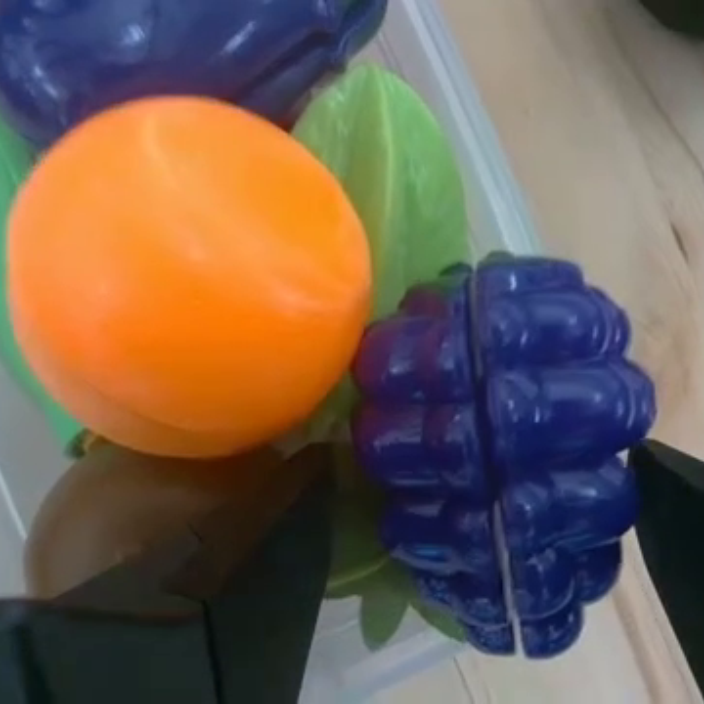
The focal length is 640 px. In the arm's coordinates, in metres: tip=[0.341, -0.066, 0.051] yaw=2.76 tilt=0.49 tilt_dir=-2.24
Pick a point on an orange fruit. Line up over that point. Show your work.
Orange fruit: pixel (188, 276)
Spot straight below the gripper: (484, 465)
Gap right in the picture ≈ -0.044 m
Gap up in the picture ≈ 0.024 m
Picture right, in the arm's axes = (cos(yaw), sin(yaw)) = (cos(2.76), sin(2.76)) = (-0.928, 0.372)
Picture up, in the arm's axes = (-sin(yaw), cos(yaw)) = (-0.372, -0.928)
Move = gap right * picture right + gap up * picture up = -0.044 * (-0.928, 0.372) + 0.024 * (-0.372, -0.928) = (0.032, -0.039) m
New position = tip + move = (0.341, -0.066) + (0.032, -0.039) = (0.373, -0.105) m
Distance to move = sqrt(0.032^2 + (-0.039)^2) = 0.050 m
Lined up before moving (within 0.02 m)? 0.050 >= 0.02, so no
